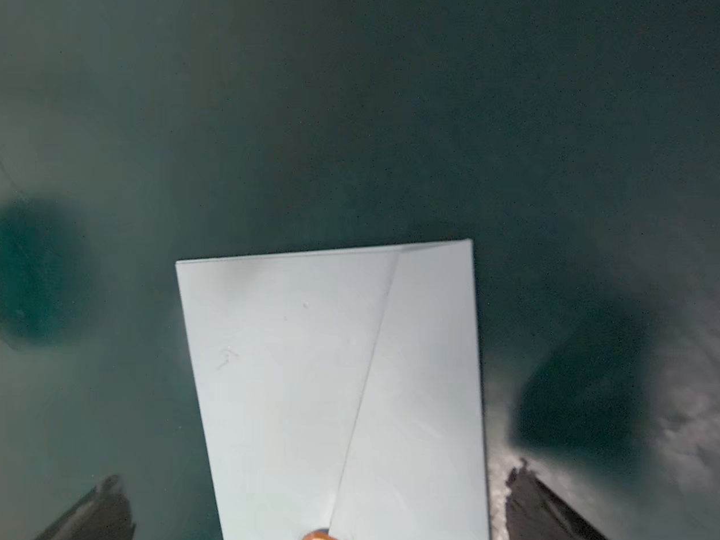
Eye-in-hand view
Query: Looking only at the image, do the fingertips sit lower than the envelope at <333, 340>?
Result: Yes.
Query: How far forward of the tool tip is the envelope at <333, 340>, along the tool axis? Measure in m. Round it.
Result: 0.04 m more.
